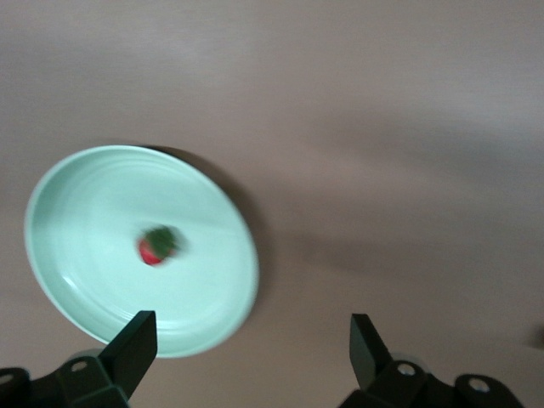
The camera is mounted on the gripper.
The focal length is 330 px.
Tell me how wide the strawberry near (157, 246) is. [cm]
Best guess: 3.4 cm.
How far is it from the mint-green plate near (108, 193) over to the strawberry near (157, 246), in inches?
Around 2.5 in, point to point.
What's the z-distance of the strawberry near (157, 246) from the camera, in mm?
Close to 273 mm.
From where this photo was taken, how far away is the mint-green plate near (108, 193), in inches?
The depth is 11.0 in.
